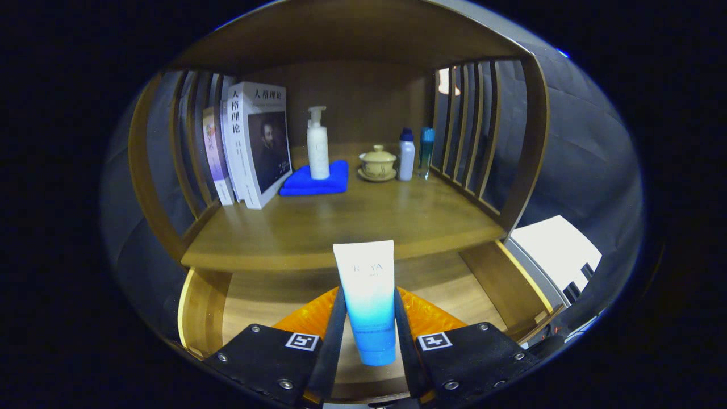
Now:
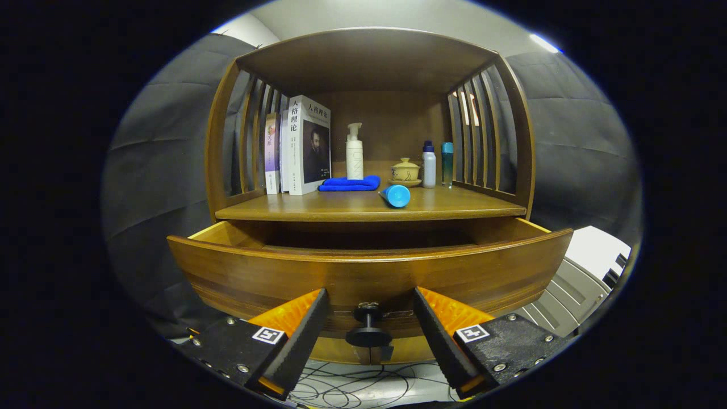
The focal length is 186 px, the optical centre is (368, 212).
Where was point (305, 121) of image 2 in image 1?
[251, 116]
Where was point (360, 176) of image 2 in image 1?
[325, 171]
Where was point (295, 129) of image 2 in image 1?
[239, 131]
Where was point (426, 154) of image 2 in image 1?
[404, 144]
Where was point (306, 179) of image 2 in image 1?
[263, 188]
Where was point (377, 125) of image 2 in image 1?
[345, 102]
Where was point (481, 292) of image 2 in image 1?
hidden
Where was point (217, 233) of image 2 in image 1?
[194, 283]
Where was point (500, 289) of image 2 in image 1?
hidden
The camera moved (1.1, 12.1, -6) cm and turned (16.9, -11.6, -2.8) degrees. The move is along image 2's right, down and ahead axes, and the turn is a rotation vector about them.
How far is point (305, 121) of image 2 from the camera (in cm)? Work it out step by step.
Match in image 1: (251, 116)
Lens distortion: too large to triangulate
Estimated depth ≈ 35.8 cm
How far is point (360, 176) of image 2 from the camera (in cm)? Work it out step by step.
Match in image 1: (325, 171)
Lens distortion: small
With the camera's turn undone = (325, 171) rotated by (-16.9, 11.6, 2.8) degrees = (365, 226)
Shift in y = 226 - 176 = 50 px
Pixels from centre = 226 - 212 = 14 px
Depth = (focal length * move down - pixels from centre * move ahead) / shift = (186 * 12.1 - 14 * (-6)) / 50 = (2250.6 - (-84)) / 50 = 2334.6 / 50 = 46.7 cm
